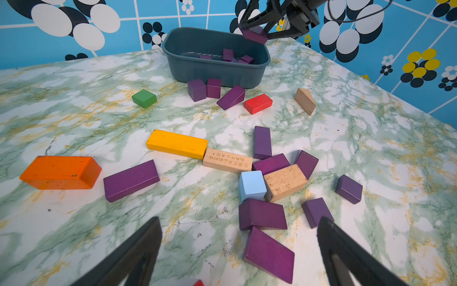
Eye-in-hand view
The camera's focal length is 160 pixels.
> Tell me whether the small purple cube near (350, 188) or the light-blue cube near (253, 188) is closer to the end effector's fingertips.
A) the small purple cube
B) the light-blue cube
B
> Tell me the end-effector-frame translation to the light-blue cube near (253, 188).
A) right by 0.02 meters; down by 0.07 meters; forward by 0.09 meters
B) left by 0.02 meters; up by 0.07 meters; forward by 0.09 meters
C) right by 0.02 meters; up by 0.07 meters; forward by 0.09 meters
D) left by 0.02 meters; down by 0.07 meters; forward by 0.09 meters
A
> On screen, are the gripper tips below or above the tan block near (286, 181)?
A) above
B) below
B
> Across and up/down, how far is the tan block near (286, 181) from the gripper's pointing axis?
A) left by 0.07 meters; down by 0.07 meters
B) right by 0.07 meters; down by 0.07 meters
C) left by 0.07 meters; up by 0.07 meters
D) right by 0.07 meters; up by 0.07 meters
B
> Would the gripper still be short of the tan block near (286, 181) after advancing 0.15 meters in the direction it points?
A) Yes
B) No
B
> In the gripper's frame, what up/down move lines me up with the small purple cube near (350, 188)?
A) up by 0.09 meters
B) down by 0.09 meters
B
